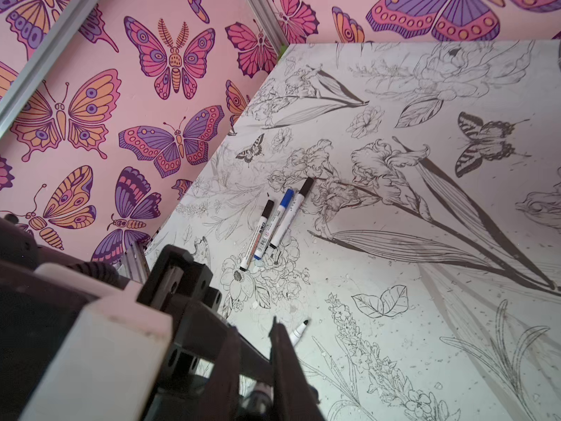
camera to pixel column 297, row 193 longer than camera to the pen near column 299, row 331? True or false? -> true
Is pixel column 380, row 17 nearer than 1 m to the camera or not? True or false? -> true
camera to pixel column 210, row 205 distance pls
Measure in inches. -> approx. 22.5 in
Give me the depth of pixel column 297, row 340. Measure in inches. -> approx. 13.6 in
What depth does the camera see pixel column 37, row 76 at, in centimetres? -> approx. 40.2 cm
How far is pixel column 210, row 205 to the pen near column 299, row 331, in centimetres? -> approx. 34.7 cm
